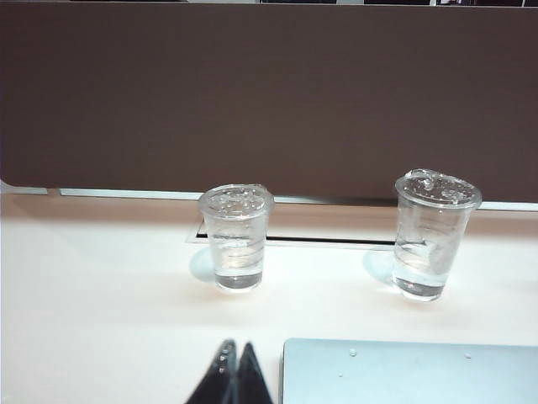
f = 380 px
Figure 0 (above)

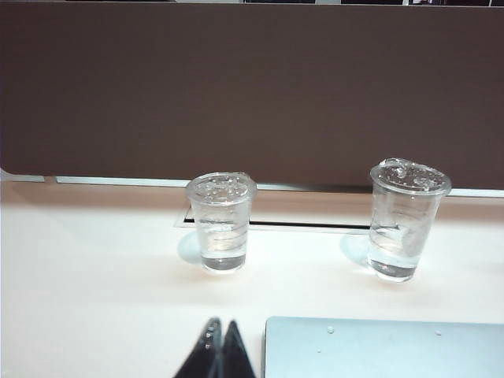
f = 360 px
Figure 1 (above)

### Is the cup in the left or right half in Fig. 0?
Right.

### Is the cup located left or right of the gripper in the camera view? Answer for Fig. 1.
Right.

